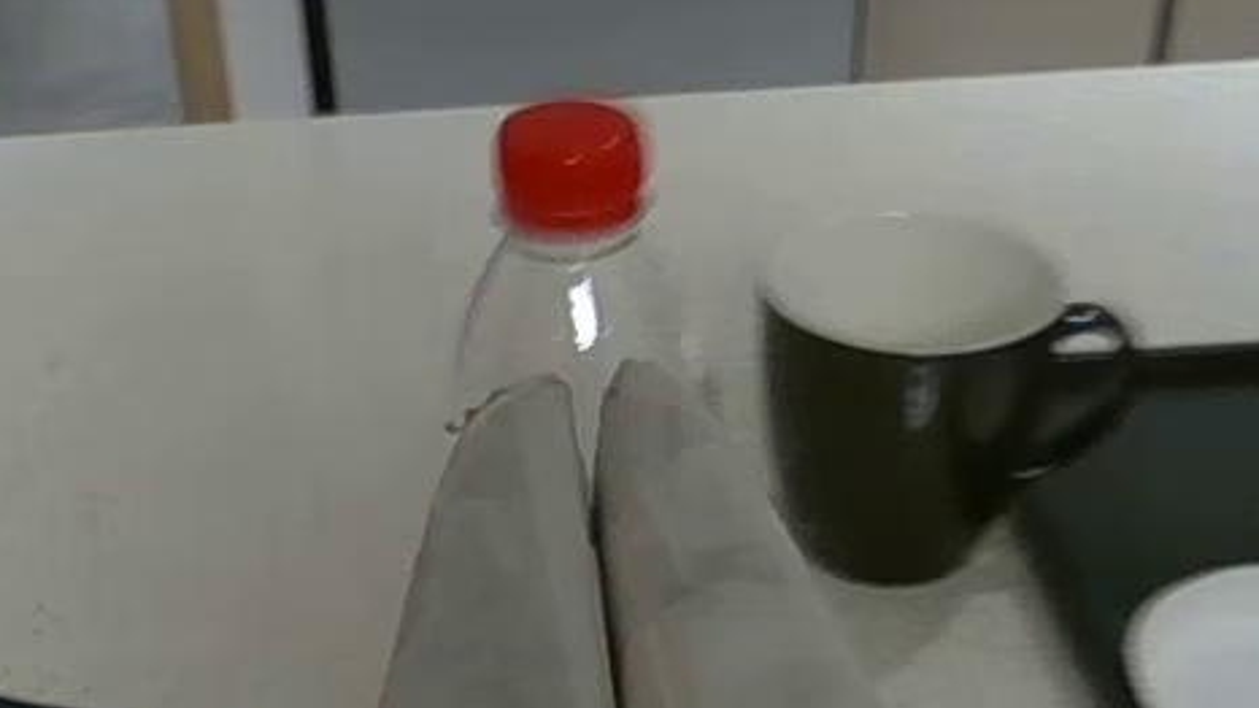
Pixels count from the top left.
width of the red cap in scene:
31 millimetres.
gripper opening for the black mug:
117 millimetres.
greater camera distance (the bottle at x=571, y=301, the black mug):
The black mug.
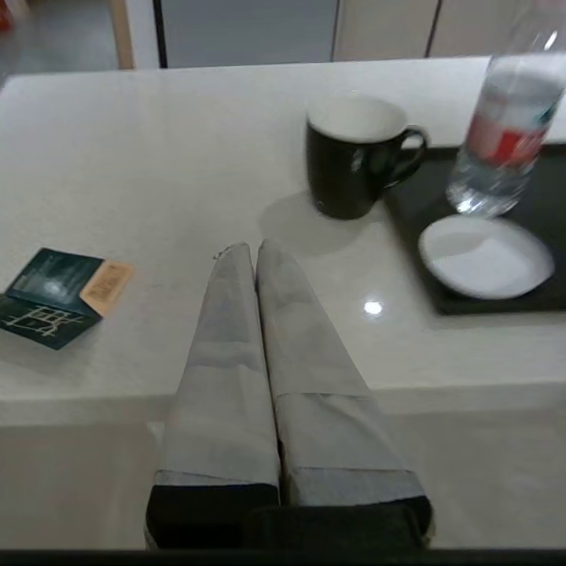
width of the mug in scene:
104 millimetres.
